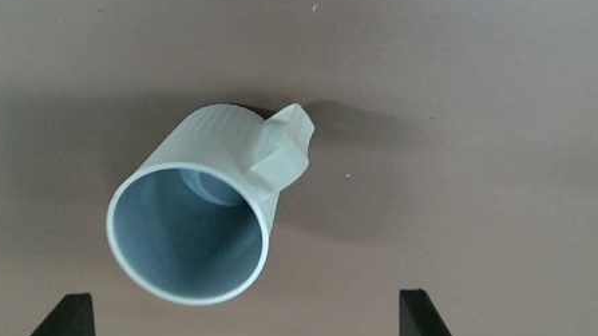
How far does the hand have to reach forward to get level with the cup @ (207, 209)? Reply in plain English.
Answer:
Estimated 18.9 cm.
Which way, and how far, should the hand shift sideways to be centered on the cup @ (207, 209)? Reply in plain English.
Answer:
Close to 3.9 cm to the left.
